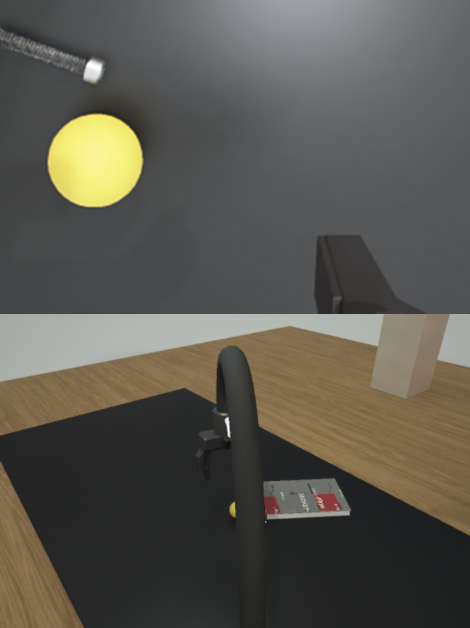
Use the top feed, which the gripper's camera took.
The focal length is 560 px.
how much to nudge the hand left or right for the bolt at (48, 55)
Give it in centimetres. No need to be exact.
left by 6
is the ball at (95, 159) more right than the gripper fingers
No.
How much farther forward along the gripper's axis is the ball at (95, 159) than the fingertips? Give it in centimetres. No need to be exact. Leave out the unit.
11
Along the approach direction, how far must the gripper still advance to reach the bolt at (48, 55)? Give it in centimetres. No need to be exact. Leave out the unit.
14
